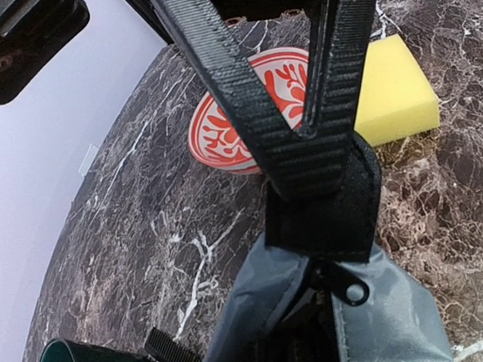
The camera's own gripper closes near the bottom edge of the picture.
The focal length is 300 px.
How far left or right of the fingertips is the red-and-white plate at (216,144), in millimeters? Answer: left by 47
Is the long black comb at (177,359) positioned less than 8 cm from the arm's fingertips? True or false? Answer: False
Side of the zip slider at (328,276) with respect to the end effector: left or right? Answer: right
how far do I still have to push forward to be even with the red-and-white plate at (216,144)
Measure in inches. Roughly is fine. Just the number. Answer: 7
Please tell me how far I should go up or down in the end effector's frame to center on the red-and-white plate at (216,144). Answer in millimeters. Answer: up by 26
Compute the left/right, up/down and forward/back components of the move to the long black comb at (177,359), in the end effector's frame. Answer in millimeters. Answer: left by 77, then down by 118, then forward by 71
